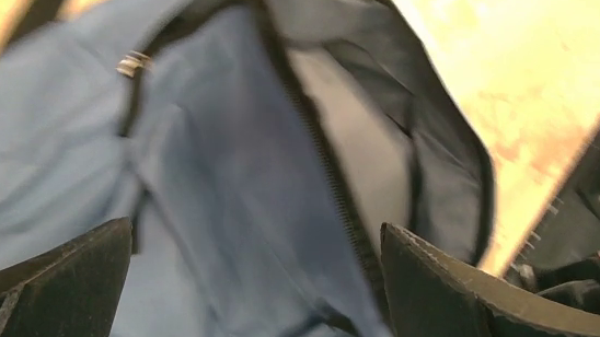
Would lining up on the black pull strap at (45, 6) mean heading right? no
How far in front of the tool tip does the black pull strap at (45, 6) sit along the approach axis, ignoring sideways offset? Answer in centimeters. 20.2 cm
